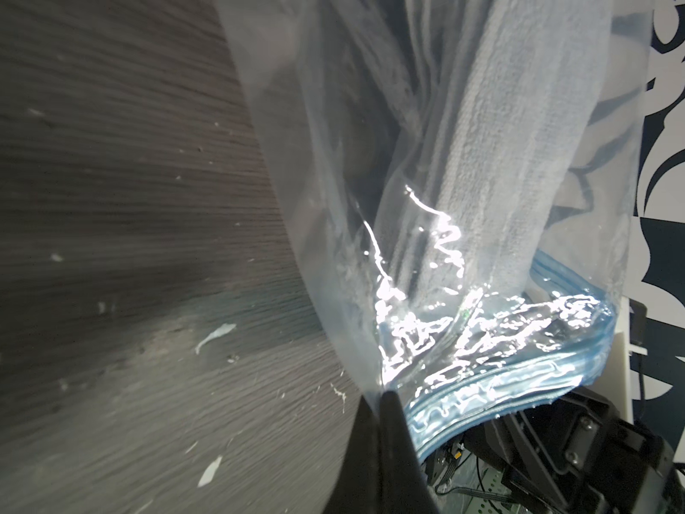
Of the spot at pixel x=204, y=162 and the spot at pixel x=683, y=494, the more distant from the viewpoint is the spot at pixel x=683, y=494.
The camera sees the spot at pixel x=338, y=487 at a depth of 6.2 centimetres.
The spot at pixel x=162, y=61 appears at a camera distance of 8.9 centimetres.
The distance from the camera to the spot at pixel x=225, y=378 is 12.9 centimetres.
The spot at pixel x=366, y=463 sits 6.7 centimetres from the camera.
The camera depth at the spot at pixel x=81, y=416 is 9.8 centimetres.
